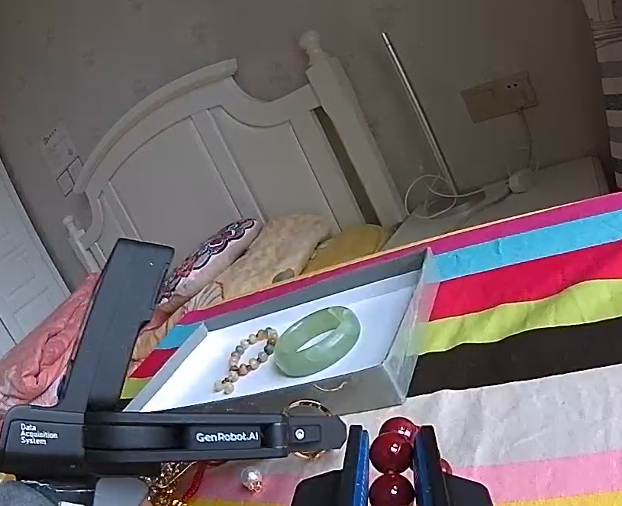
More than 0.16 m between the camera and the tray at (409, 348)? Yes or no?
Answer: yes
Is the spot at (390, 31) further away from the camera than the spot at (117, 66)? Yes or no?
Answer: no
Work out whether the spot at (488, 196) or the spot at (42, 80) is the more distant one.
Answer: the spot at (42, 80)
Distance from the tray at (409, 348) to the spot at (117, 66)?
Answer: 1.70 m
